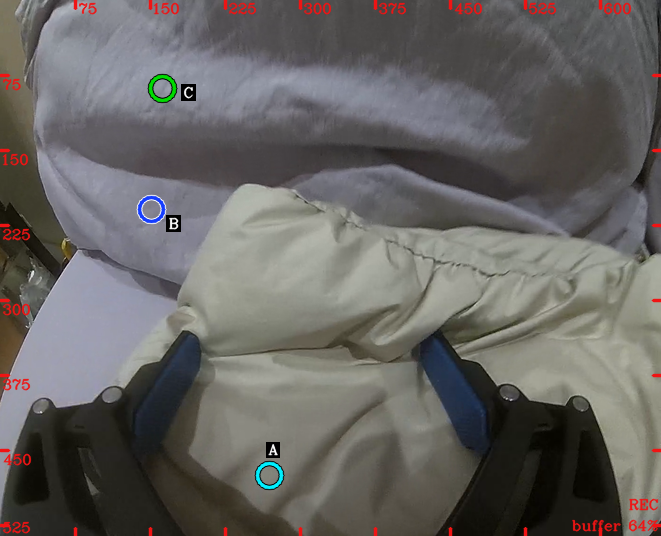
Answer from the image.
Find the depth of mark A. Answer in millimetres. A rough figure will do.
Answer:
73
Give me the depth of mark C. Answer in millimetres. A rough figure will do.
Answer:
103
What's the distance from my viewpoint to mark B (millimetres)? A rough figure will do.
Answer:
148
